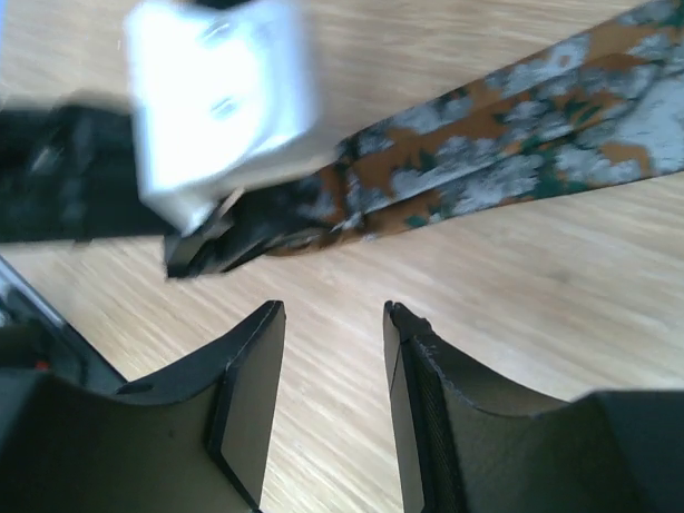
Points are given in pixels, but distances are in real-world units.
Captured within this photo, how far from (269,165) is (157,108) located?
0.103ft

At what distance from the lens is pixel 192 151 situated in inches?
4.39

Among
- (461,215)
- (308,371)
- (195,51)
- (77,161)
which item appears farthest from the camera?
(308,371)

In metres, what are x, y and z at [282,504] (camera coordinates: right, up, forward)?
(-0.043, -0.178, 0.308)

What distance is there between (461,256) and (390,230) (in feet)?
0.14

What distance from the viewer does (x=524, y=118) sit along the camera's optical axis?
0.707 feet

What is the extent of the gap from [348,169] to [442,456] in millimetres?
212

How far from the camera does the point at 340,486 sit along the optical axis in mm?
282

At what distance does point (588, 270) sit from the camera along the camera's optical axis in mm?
205

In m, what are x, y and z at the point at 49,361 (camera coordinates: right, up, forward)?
(-0.325, -0.116, 0.477)

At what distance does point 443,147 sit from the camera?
0.24m

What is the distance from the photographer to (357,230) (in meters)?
0.27

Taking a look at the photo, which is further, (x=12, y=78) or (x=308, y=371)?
(x=12, y=78)

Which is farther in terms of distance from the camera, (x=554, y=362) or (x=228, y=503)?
(x=554, y=362)

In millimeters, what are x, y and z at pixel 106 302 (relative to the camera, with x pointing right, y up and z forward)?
(-237, -46, 433)

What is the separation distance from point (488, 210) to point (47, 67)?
530 millimetres

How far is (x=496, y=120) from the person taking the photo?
22.3 cm

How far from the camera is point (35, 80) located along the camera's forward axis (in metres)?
0.51

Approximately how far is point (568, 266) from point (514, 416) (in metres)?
0.19

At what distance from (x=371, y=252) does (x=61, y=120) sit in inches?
6.75

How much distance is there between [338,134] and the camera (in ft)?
0.92

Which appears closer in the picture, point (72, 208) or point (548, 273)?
point (72, 208)

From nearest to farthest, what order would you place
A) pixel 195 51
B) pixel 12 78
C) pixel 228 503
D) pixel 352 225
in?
pixel 228 503
pixel 195 51
pixel 352 225
pixel 12 78
